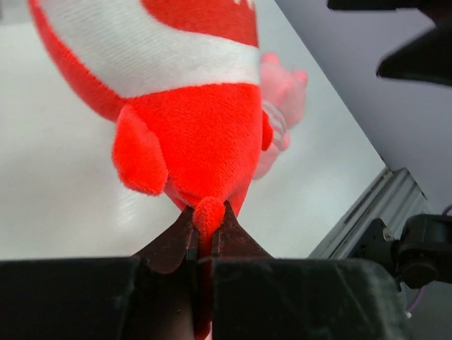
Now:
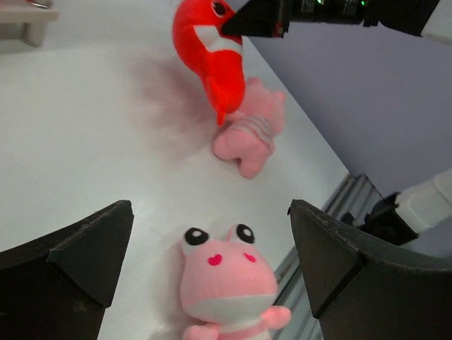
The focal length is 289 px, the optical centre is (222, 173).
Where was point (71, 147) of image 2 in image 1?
[28, 148]
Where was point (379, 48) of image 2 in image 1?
hidden
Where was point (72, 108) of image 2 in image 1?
[34, 100]
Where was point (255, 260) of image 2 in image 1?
hidden
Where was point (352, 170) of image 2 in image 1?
[391, 164]
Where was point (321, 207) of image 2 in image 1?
[345, 212]
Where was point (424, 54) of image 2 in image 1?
out of view
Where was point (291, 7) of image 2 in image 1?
moved
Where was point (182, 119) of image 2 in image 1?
hidden
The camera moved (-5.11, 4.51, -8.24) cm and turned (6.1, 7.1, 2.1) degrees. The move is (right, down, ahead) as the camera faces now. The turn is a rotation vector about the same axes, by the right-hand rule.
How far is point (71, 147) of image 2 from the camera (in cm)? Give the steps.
Same point in image 1: (28, 148)
Lens distortion: small
With the camera's turn undone = (28, 148) rotated by (-6.1, -7.1, -2.1) degrees = (-29, 186)
Shift in x = -29 - 71 = -100 px
Pixels from centre = -29 - 222 = -251 px
Depth = (focal length * move right - pixels from centre * move ahead) / shift = (289 * (-5.11) - (-251) * (-8.24)) / (-100) = (-1476.79 - 2068.24) / (-100) = -3545.03 / (-100) = 35.5 cm
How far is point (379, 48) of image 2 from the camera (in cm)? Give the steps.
Same point in image 1: hidden, so can't triangulate
Depth ≈ 66.8 cm
